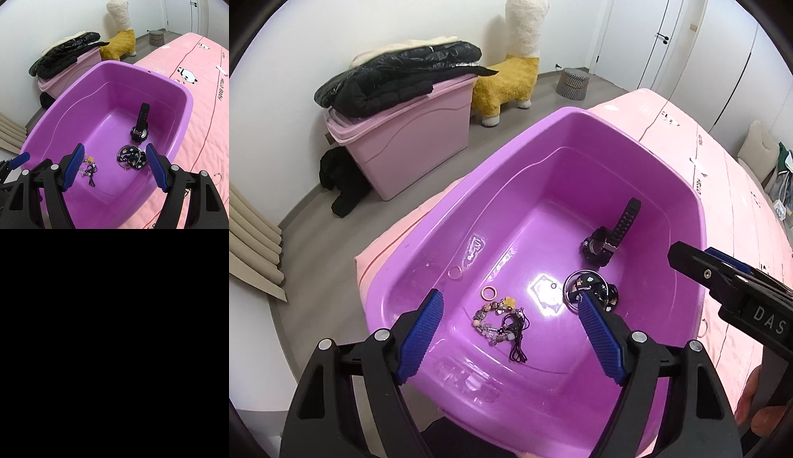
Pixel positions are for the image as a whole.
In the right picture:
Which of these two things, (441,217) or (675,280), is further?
(675,280)

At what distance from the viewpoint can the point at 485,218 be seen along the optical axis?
0.221 m

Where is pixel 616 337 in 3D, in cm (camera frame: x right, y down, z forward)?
(4.3, 4.1, 7.3)

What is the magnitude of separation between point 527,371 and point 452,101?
99.6cm

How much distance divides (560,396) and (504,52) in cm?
192.7

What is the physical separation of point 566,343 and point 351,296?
2.888 feet

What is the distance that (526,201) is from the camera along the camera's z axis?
12.56 inches

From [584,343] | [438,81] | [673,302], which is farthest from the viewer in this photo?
[438,81]

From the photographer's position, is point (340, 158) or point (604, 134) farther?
point (340, 158)

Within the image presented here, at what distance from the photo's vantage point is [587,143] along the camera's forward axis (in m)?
0.287

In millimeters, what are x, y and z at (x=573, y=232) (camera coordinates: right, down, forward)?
(110, -6, 375)

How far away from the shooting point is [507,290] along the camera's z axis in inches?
12.31

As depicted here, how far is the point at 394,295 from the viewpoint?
0.125 m

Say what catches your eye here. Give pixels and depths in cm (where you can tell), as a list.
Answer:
- black watch [607, 240]: 30.7 cm
- yellow plush alpaca [511, 81]: 109.9 cm
- black cord [516, 339]
- pink storage box [406, 148]: 80.0 cm
- purple plastic basin [447, 225]: 15.7 cm
- orange ring [489, 292]

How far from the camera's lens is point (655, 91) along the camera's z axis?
5.684 ft

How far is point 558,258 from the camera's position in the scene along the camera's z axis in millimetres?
349

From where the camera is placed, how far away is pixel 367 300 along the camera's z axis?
11.2 cm

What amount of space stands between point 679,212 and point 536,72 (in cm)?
146.2
